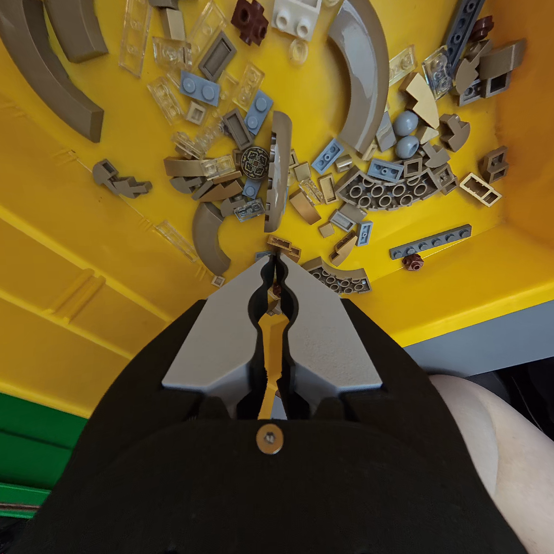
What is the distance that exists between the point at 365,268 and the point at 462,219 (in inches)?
2.51

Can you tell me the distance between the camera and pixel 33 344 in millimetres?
84

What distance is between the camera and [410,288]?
0.515 feet

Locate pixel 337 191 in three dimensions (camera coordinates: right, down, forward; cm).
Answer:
(3.2, -4.6, 12.4)

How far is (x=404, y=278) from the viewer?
0.164 meters

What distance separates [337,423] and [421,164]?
122mm

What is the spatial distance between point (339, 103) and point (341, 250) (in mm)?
77

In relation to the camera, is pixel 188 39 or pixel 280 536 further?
pixel 188 39

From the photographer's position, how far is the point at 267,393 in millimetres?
177

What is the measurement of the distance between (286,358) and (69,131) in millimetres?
150

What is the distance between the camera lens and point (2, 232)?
8.9 centimetres

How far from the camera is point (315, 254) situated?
16.2cm

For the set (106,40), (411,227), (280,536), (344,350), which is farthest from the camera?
(411,227)

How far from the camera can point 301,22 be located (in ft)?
0.276

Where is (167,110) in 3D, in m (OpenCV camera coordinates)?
(-0.051, -0.077, 0.108)

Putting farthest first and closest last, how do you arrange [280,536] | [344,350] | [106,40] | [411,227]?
[411,227] > [106,40] > [344,350] > [280,536]

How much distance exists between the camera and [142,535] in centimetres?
3.8

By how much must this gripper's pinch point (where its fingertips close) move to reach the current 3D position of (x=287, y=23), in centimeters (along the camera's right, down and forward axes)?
(0.4, -7.8, -6.8)

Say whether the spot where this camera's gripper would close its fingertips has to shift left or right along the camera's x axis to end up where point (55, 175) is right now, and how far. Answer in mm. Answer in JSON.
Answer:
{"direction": "left", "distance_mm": 105}

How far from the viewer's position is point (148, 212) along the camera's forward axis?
0.466ft

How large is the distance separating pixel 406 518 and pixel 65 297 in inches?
5.02

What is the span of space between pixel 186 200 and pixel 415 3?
0.131 meters

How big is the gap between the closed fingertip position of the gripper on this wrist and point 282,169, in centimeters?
5.7

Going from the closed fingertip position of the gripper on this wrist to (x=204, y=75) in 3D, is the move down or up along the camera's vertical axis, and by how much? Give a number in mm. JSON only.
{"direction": "up", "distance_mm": 73}

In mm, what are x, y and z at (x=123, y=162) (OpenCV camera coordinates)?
(-82, -61, 124)

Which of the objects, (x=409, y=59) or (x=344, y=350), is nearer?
(x=344, y=350)

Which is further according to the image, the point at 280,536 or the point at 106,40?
the point at 106,40
